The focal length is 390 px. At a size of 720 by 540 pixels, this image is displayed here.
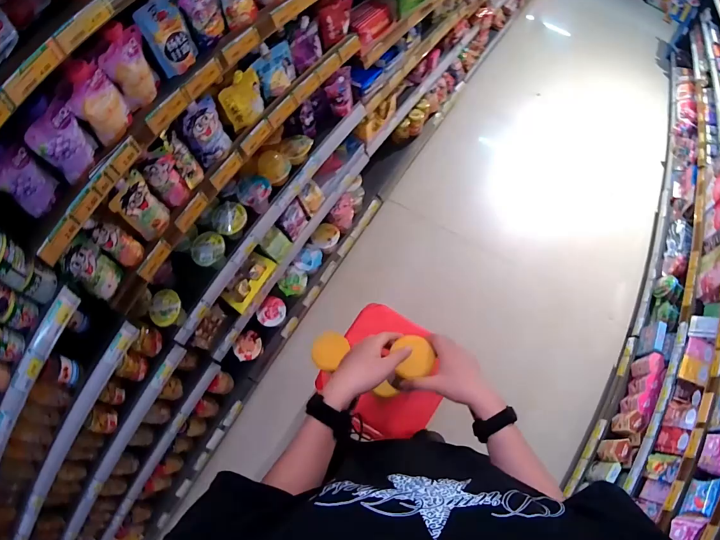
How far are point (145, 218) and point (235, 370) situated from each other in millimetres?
801

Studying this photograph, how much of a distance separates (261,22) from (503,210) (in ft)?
6.535

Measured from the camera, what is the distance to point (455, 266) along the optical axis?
2092 millimetres

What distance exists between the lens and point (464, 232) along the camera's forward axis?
217.4 cm

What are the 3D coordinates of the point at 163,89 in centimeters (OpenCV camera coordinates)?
(-33.8, -29.6, 55.0)

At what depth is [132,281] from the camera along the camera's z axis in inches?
26.74

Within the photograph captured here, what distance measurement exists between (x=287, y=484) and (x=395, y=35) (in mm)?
1201

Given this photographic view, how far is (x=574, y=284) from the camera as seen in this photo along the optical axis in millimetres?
1657

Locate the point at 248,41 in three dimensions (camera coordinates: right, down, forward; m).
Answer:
(-0.210, -0.410, 0.602)

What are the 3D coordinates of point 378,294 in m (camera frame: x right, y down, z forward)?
(0.099, 0.134, 2.160)

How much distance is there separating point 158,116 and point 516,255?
1823 millimetres

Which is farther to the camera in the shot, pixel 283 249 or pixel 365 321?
pixel 283 249

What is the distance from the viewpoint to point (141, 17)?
43.8 cm

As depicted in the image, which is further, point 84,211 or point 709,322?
point 709,322

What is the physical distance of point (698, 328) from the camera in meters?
0.990

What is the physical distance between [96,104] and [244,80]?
329mm

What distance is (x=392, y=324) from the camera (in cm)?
97.1

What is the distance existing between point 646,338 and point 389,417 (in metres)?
1.080

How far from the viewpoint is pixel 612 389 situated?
1258mm

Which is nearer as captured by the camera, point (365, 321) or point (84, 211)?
point (84, 211)

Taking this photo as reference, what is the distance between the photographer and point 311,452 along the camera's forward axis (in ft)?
1.347
